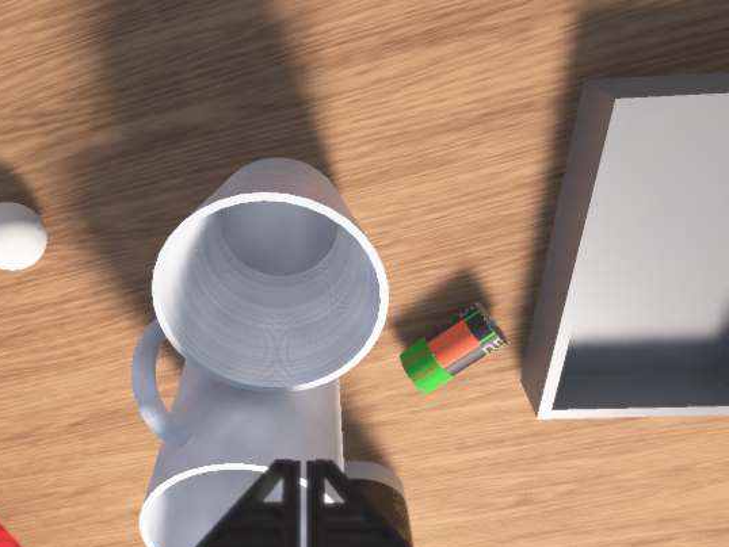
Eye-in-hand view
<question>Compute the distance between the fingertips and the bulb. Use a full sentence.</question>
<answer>Measured at the fingertips, my distance to the bulb is 8.5 inches.</answer>
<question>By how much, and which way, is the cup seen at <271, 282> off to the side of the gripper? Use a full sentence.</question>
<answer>The lateral shift required before the jaws line up with the cup seen at <271, 282> is 0.6 inches left.</answer>
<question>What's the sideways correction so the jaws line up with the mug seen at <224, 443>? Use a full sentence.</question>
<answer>Measured sideways from the fingers, the position of the mug seen at <224, 443> is 1.2 inches left.</answer>
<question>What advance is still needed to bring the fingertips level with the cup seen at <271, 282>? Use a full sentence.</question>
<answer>Moving straight along its axis, the tool tip reaches the level of the cup seen at <271, 282> after 7.2 inches.</answer>
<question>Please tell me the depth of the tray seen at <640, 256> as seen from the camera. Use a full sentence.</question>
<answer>Seen from the camera, the tray lies at a depth of 11.4 inches.</answer>
